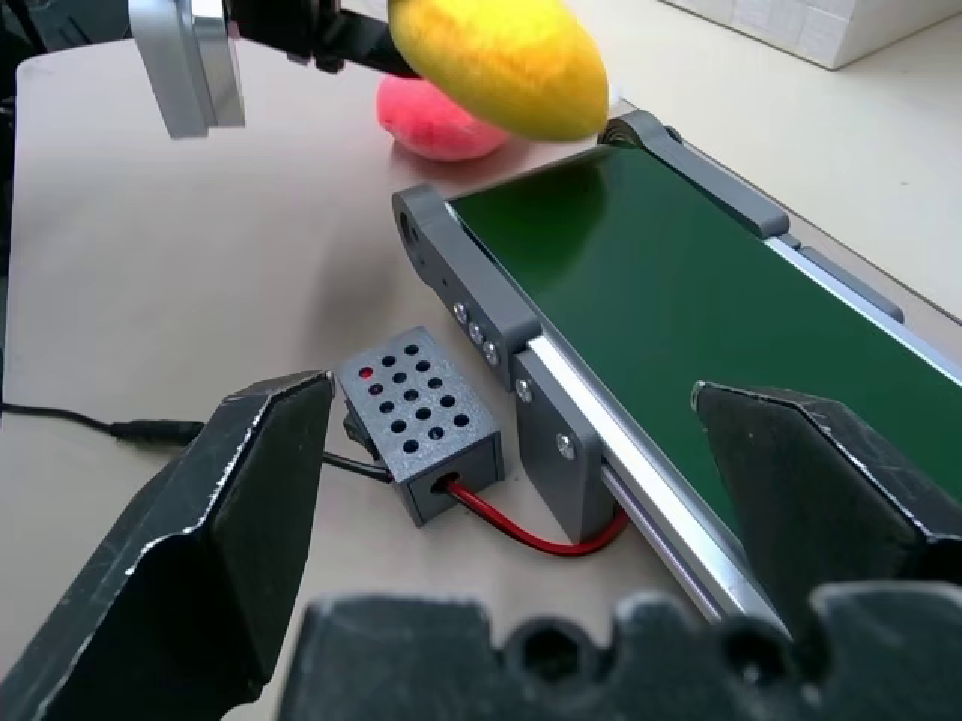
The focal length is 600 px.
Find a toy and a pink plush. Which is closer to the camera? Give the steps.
Toy: pixel (501, 59), depth ≈ 21.0 cm
Pink plush: pixel (436, 116), depth ≈ 32.9 cm
Depths: 21.0 < 32.9
Answer: toy
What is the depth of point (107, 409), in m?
0.272
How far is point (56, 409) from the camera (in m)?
0.271
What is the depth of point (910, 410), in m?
0.157
